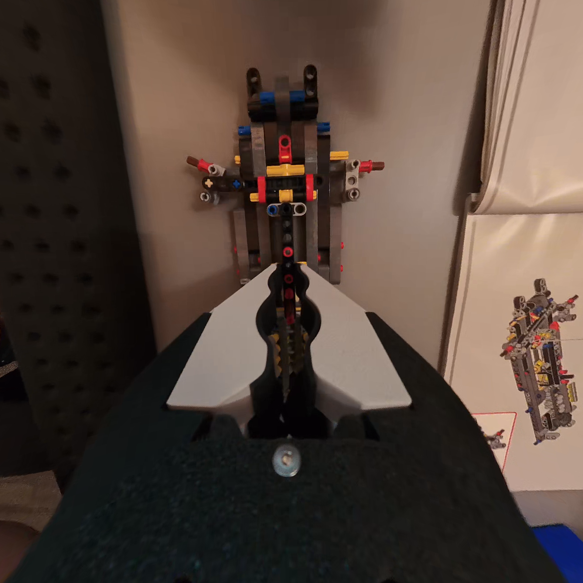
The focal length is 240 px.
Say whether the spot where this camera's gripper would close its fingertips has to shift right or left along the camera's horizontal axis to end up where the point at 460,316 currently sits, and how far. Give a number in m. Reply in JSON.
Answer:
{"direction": "right", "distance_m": 0.130}

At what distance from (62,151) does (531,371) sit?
36.7cm

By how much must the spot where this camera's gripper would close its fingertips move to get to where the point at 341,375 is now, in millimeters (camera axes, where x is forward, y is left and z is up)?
(-81, -15, -40)

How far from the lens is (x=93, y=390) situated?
0.186m

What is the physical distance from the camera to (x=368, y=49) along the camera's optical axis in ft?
0.475

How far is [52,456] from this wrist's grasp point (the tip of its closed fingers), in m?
0.256

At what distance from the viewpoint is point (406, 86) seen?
150mm

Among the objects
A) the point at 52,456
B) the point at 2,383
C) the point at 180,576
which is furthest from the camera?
the point at 2,383

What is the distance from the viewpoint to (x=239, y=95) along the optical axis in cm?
15.1

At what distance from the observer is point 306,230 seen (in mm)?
161

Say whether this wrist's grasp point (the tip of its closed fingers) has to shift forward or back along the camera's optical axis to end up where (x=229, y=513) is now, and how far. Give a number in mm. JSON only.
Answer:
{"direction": "back", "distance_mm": 110}

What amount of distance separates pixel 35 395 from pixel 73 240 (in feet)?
0.426

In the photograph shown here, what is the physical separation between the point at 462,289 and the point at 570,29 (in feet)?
0.503

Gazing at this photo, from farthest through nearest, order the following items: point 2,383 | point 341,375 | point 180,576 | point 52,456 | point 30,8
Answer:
point 2,383 → point 52,456 → point 30,8 → point 341,375 → point 180,576

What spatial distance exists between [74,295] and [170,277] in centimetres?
6.1

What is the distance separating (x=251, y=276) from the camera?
171mm

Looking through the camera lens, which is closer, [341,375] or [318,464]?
[318,464]

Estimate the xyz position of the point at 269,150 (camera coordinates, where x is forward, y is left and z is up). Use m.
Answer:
(0.146, 0.013, 0.084)

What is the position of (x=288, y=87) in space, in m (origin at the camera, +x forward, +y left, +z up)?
(0.129, 0.002, 0.107)

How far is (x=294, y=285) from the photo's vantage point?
0.143 metres

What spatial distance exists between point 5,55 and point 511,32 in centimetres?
27.4

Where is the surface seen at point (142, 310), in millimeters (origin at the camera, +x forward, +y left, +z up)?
(181, 110, -14)

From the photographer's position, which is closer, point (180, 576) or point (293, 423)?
point (180, 576)

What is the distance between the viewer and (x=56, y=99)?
135 mm

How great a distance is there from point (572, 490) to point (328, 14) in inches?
17.54

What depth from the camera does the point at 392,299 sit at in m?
0.188

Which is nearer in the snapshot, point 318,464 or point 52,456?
point 318,464
